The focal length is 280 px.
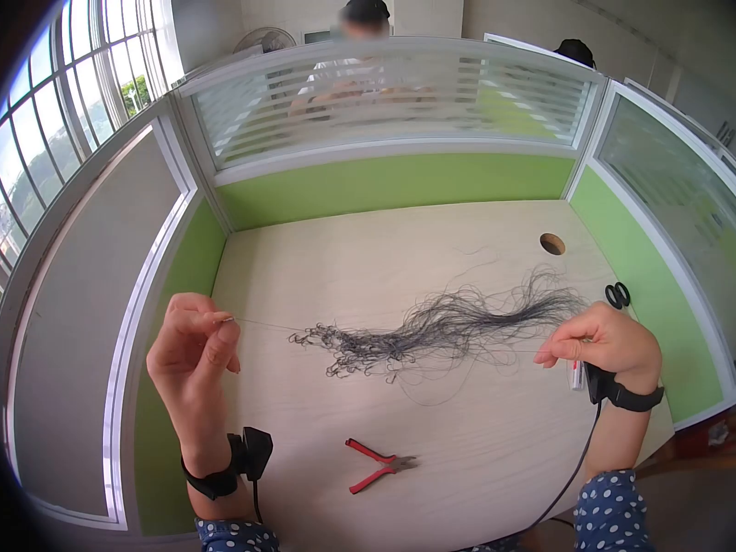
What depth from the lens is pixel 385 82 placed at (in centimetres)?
90.2

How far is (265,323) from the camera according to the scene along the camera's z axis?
43.2 cm

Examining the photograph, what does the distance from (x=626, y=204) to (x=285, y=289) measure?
2.111ft

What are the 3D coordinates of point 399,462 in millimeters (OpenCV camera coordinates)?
(33, 232, 295)

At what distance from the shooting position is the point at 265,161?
0.493 metres

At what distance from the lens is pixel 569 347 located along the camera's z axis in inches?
7.90

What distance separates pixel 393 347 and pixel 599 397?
0.282m

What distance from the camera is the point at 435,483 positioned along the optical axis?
0.872ft

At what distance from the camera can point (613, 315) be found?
0.168 meters

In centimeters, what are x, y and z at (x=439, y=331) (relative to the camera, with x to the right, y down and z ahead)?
(10.4, 8.1, 39.8)

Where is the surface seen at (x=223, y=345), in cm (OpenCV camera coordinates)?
(-9.4, 4.3, 16.1)

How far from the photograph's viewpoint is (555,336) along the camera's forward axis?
21.4 centimetres

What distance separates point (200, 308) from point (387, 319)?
0.954 ft

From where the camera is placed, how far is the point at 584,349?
18.9cm

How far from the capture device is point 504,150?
1.609 ft

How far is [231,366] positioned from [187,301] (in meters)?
0.055
